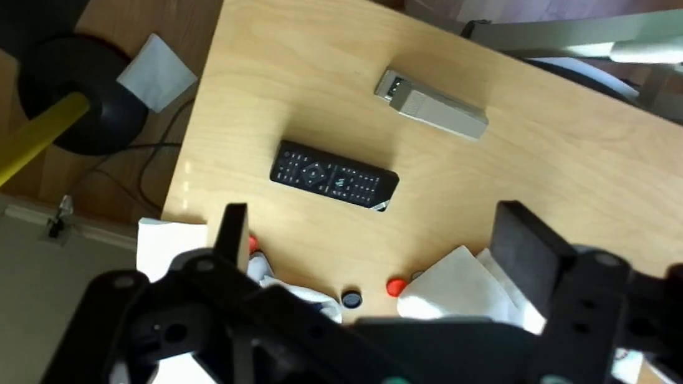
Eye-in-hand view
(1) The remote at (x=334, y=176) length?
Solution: Approximately 156 millimeters
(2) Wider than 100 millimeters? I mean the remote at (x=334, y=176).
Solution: Nope
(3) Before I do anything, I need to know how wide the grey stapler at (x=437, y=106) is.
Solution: Approximately 38 millimeters
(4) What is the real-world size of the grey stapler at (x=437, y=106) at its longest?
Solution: Approximately 137 millimeters
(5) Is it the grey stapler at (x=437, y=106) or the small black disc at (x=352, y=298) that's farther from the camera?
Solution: The small black disc
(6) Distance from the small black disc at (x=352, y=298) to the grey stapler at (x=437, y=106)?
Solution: Approximately 320 millimeters
